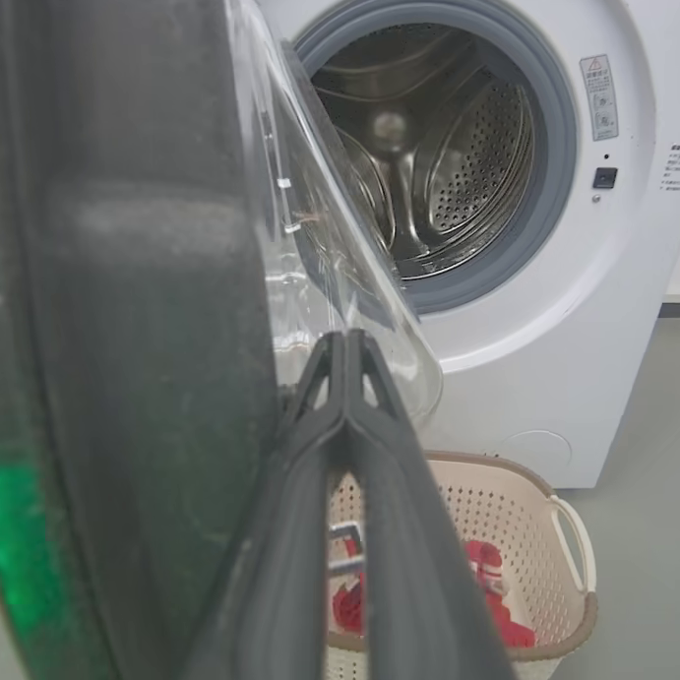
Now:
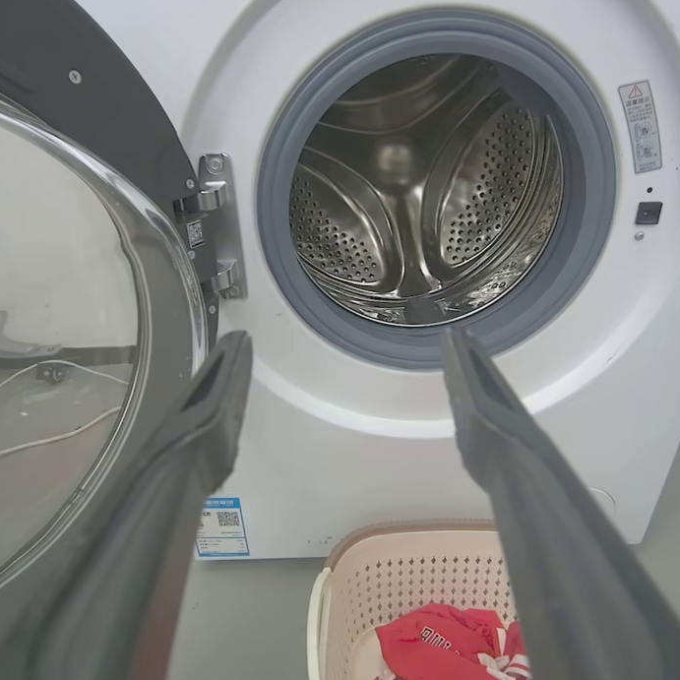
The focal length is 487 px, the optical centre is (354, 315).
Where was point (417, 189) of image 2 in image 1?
[409, 156]
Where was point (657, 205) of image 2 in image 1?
[613, 170]
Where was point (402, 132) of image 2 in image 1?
[396, 101]
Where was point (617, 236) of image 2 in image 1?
[576, 198]
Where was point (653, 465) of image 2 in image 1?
[606, 414]
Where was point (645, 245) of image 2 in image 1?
[601, 208]
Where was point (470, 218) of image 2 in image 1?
[459, 187]
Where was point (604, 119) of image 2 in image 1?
[566, 89]
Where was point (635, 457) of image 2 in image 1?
[589, 405]
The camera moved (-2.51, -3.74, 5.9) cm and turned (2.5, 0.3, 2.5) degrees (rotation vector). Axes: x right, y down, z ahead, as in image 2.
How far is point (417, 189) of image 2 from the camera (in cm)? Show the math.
Match in image 1: (409, 156)
Lens distortion: small
Without the rotation = (409, 156) rotated by (-2.5, -0.3, -2.5) degrees = (399, 177)
Parallax in x = 399 - 417 = -18 px
Pixels from centre = 399 - 354 = 45 px
Depth = (focal length * move right - pixels from centre * move ahead) / parallax = (487 * (-2.51) - 45 * 5.9) / (-18) = (-1222.37 - 265.5) / (-18) = -1487.87 / (-18) = 82.7 cm
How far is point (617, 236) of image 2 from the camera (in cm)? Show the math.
Match in image 1: (576, 198)
Lens distortion: small
Without the rotation = (576, 198) rotated by (-2.5, -0.3, -2.5) degrees = (566, 211)
Parallax in x = 566 - 617 = -51 px
Pixels from centre = 566 - 354 = 212 px
Depth = (focal length * move right - pixels from centre * move ahead) / parallax = (487 * (-2.51) - 212 * 5.9) / (-51) = (-1222.37 - 1250.8) / (-51) = -2473.17 / (-51) = 48.5 cm
